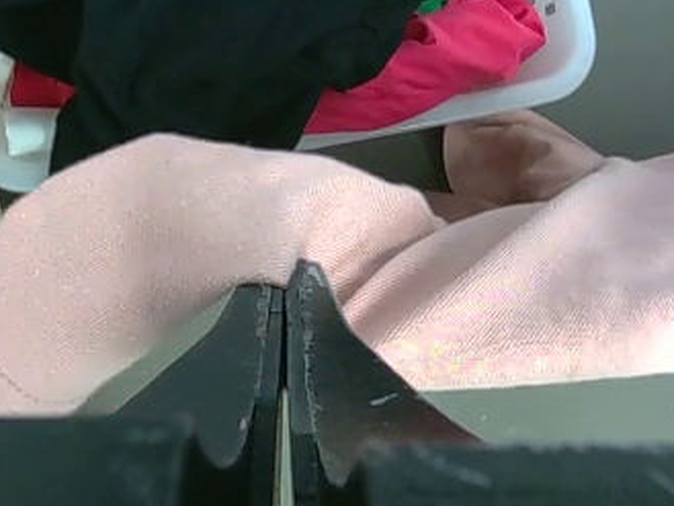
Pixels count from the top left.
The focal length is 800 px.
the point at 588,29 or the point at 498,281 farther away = The point at 588,29.
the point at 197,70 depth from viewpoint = 294 millimeters.
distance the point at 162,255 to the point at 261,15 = 147 millimeters.
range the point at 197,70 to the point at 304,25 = 44 millimeters.
